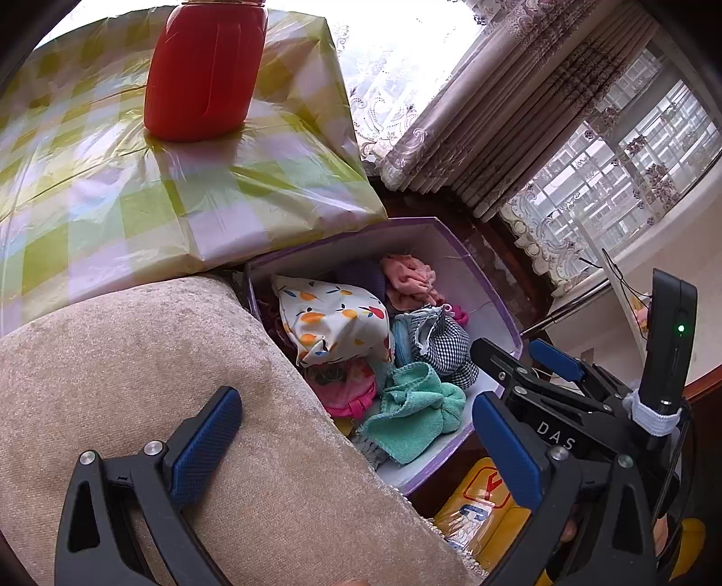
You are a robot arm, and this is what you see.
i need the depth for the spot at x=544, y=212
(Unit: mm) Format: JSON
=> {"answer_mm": 1476}
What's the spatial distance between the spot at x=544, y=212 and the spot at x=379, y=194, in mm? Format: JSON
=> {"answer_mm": 1147}
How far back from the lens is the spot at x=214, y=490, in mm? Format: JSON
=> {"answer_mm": 75}
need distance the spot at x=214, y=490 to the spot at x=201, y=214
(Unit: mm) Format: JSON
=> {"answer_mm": 201}
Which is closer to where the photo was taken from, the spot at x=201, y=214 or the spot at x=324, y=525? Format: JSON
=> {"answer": "spot at x=324, y=525"}
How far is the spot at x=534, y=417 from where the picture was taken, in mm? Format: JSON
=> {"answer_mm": 104}
